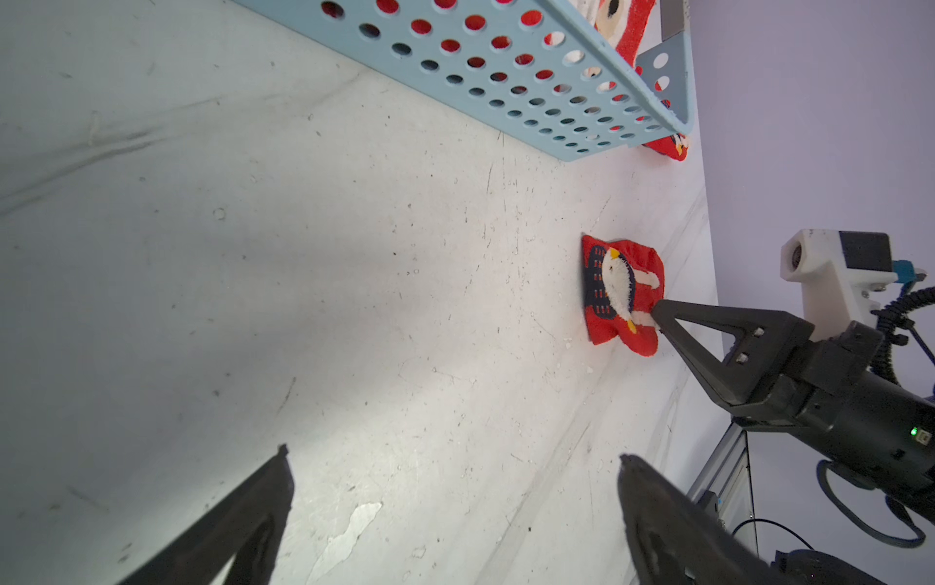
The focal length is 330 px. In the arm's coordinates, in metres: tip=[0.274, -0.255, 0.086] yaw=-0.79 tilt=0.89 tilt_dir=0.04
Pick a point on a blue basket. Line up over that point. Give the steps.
Blue basket: at (589, 108)
Spot straight below the gripper: (365, 427)
Offset right in the image ≈ 0.098 m
Offset up in the image ≈ 0.156 m
Image right, in the arm's axes = (cos(yaw), sin(yaw)) = (cos(-0.79), sin(-0.79)) = (0.704, -0.710)
Image up, in the arm's axes = (-sin(yaw), cos(yaw)) = (0.710, 0.704)
Move = offset right · image right + offset up · image up = 0.098 · (0.704, -0.710) + 0.156 · (0.710, 0.704) = (0.180, 0.040) m
Target = tip + move = (0.274, -0.255) + (0.180, 0.040) = (0.454, -0.215) m
Length of the move = √(0.180² + 0.040²) = 0.184 m
Lined up already (within 0.02 m)? 0.184 ≥ 0.02, so no
